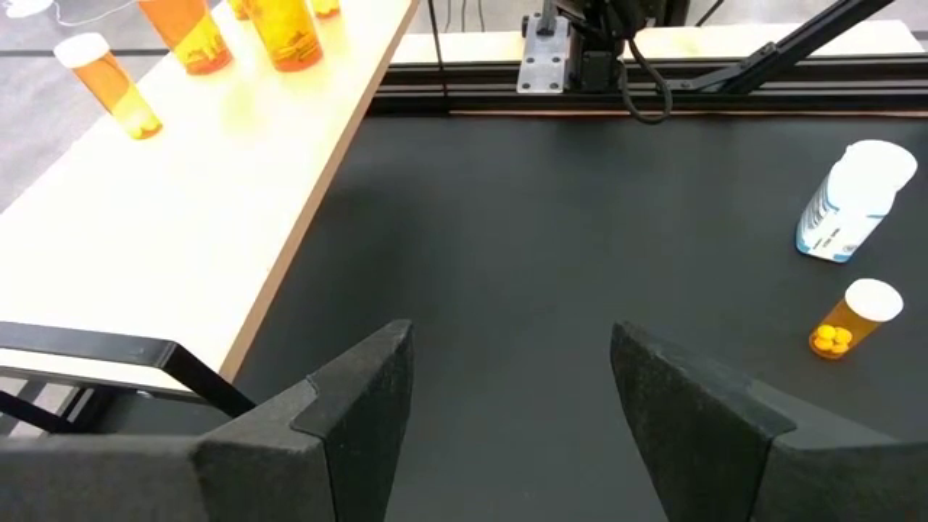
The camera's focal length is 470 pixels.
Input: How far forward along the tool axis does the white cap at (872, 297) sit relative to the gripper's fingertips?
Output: Roughly 6.3 inches ahead of the tips.
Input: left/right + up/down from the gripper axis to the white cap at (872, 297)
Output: Move the gripper 9.1 inches right and 2.3 inches down.
